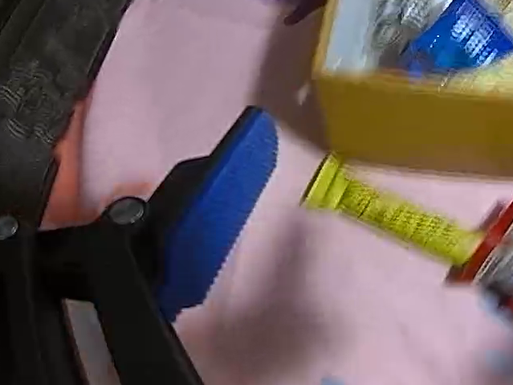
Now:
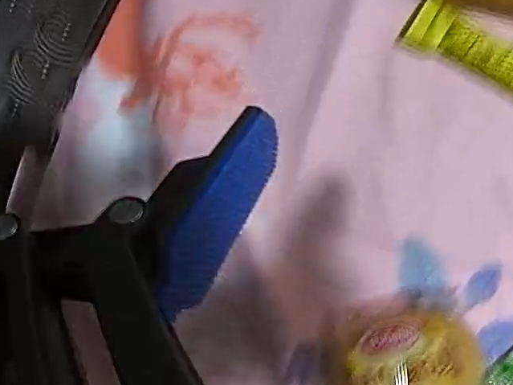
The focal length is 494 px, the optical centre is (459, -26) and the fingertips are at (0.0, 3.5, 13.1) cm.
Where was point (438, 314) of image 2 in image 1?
out of view
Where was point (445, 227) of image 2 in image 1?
[357, 365]
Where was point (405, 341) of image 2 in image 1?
out of view
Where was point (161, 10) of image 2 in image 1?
[94, 181]
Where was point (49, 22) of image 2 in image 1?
out of view
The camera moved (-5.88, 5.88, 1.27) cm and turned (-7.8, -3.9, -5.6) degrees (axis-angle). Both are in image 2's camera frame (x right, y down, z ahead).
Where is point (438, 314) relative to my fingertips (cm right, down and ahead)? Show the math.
In image 1: out of view, so can't triangulate
Depth ≈ 19.1 cm
Right of the camera ≈ -1.0 cm
Down from the camera ≈ 15.9 cm
From the fingertips = (right, down, depth) − fingertips = (-1.0, 15.9, 19.1) − (0.0, 3.5, 13.1) = (-1.0, 12.4, 6.0) cm
Would closing now pinch that exact spot? no
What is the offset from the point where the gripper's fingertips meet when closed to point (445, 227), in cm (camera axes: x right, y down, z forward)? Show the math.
In image 1: (357, 365)
Lens distortion: too large to triangulate
Depth ≈ 24.3 cm
Right of the camera ≈ -0.7 cm
Down from the camera ≈ 13.8 cm
From the fingertips = (right, down, depth) − fingertips = (-0.7, 13.8, 24.3) − (0.0, 3.5, 13.1) = (-0.7, 10.3, 11.2) cm
Would closing now pinch that exact spot? no
